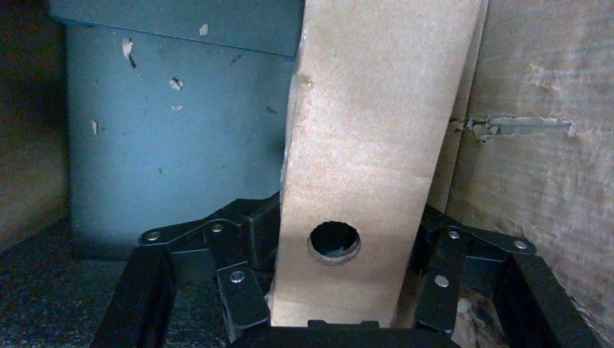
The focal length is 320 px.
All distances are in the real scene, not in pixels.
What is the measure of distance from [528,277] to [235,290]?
8.3 cm

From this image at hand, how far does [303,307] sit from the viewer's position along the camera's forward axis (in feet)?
0.423

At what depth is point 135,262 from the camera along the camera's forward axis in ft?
0.307

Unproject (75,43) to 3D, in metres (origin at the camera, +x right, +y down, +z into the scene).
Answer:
(-0.169, -0.096, 0.226)

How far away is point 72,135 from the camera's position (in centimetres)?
24.1

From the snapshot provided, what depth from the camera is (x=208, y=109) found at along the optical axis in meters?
0.247

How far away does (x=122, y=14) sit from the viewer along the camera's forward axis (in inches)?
8.35

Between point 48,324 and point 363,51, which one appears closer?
point 363,51

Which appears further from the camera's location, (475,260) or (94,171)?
(94,171)

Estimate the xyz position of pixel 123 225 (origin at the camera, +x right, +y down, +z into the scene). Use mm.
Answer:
(-156, 40, 263)

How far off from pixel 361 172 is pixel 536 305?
6.3 centimetres

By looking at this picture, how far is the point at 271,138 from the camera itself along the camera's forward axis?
259 millimetres

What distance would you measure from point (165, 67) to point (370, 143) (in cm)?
19.2

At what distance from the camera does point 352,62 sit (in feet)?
0.349

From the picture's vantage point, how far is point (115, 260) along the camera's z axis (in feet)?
0.874

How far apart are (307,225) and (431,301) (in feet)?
0.173

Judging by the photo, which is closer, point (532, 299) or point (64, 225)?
point (532, 299)

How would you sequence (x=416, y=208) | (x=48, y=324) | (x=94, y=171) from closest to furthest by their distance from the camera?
1. (x=416, y=208)
2. (x=48, y=324)
3. (x=94, y=171)

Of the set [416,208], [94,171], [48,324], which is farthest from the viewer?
[94,171]

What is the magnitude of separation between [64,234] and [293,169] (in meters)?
0.276

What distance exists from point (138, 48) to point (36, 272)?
18.0 centimetres

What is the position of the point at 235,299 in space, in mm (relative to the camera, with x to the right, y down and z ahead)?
(-19, 31, 81)

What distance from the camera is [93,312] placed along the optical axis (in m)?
0.200
